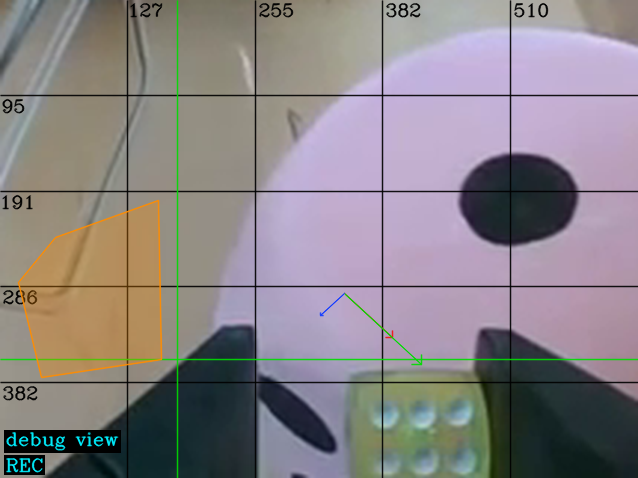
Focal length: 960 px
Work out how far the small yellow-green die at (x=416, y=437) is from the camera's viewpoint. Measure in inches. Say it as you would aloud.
four inches
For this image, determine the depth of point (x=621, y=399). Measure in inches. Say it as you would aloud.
three inches
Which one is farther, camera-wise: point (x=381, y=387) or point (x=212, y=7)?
point (x=212, y=7)
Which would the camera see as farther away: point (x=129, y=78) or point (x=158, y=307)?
point (x=129, y=78)
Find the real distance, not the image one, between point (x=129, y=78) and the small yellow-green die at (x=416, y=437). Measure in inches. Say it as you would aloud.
nine inches
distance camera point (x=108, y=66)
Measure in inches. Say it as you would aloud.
twelve inches
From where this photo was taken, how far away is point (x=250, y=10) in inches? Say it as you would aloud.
twelve inches
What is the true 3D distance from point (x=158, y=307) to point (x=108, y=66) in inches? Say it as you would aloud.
four inches
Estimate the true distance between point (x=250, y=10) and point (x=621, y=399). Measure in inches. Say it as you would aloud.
ten inches
